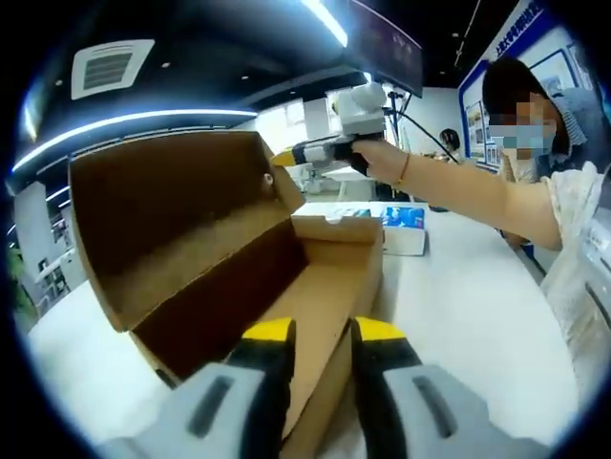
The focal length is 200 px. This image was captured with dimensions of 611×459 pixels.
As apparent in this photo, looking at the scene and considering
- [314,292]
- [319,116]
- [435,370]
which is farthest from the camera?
[319,116]

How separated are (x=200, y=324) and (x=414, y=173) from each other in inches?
12.90

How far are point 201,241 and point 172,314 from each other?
0.10m

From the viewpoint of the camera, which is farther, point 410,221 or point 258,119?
point 258,119

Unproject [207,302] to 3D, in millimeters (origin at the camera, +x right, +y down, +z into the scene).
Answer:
(-119, 75, 181)

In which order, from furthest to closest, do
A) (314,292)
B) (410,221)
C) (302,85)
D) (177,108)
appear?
(302,85) → (177,108) → (410,221) → (314,292)

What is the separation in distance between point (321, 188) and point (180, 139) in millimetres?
4441

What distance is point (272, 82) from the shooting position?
3115 mm

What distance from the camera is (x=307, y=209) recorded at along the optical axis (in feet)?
2.42

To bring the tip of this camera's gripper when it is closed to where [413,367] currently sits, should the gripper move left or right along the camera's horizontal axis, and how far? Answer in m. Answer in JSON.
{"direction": "right", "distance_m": 0.038}

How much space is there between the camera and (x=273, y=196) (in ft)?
1.11

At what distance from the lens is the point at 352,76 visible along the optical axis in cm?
330.0

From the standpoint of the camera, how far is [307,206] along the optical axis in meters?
0.81

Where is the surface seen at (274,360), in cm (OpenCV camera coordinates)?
(-1.8, 5.1, 6.8)

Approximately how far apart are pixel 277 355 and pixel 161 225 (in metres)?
0.20

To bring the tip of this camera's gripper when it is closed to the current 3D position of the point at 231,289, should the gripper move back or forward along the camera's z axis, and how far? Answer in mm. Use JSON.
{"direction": "forward", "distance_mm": 90}

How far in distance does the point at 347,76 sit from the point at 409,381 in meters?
4.73

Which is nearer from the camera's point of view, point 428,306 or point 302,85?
point 428,306

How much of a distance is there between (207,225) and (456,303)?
0.35m

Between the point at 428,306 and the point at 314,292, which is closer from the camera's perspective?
the point at 428,306

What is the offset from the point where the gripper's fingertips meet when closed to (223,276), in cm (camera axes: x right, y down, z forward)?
(-10.6, 0.0, 8.1)

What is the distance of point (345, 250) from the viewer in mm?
317

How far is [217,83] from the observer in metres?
2.44

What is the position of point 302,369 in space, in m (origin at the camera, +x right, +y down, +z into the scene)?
(-0.017, 0.137, 0.166)

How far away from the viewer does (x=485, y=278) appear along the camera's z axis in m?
0.23

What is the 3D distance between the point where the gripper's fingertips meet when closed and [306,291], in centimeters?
16.7

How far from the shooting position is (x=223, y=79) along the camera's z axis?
7.905 ft
